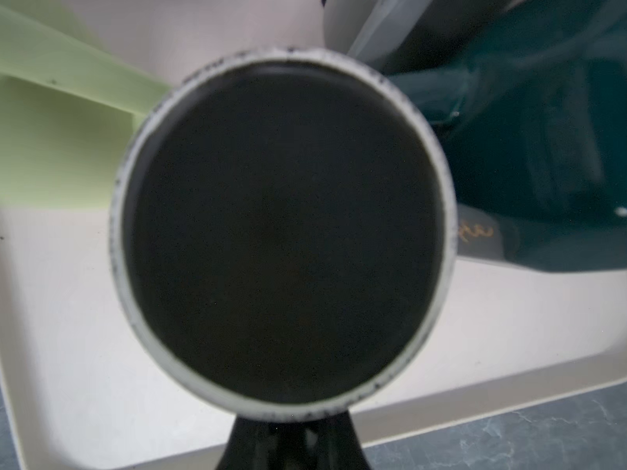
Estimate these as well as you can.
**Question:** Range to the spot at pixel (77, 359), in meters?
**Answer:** 0.139 m

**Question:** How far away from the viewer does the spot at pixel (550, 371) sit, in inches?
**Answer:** 7.3 in

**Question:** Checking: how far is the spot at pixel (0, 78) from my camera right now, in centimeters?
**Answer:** 6.0 cm

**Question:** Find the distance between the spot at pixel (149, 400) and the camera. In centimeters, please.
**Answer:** 14.7 cm

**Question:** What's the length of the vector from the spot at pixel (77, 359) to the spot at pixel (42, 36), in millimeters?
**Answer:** 154 mm

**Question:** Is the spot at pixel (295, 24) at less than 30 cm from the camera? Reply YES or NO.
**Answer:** YES

